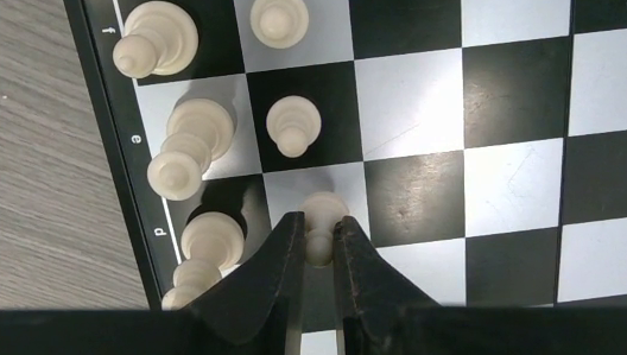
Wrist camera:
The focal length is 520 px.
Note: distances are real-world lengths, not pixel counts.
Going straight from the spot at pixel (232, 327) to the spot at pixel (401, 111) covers 101 mm.
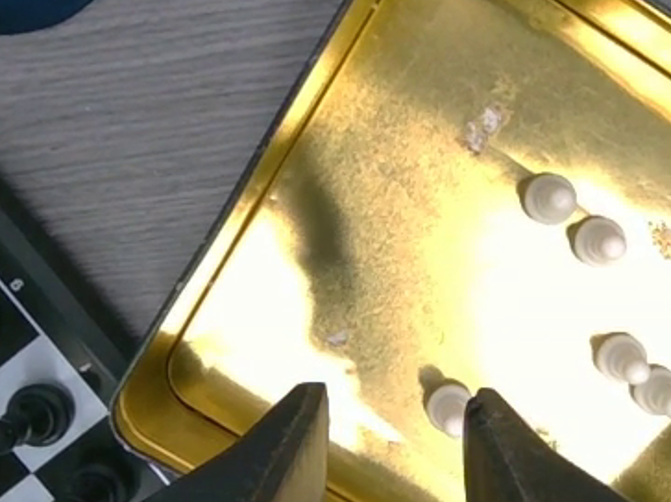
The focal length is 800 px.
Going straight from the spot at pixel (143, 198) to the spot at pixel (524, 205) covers 121 mm.
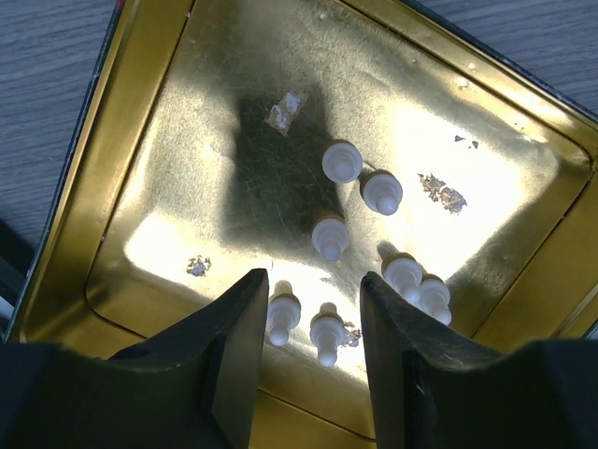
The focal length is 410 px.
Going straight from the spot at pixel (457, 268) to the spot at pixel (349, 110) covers 82 mm.
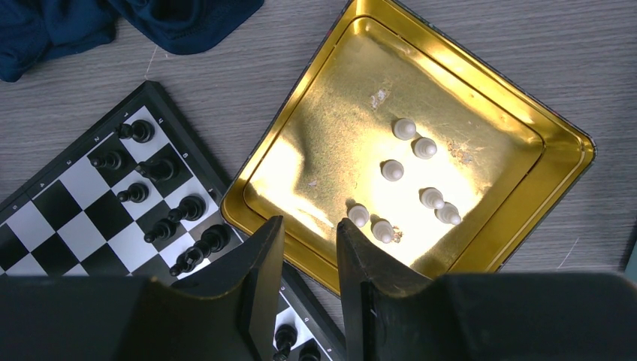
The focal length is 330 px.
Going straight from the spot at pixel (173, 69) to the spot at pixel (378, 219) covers 199 mm.
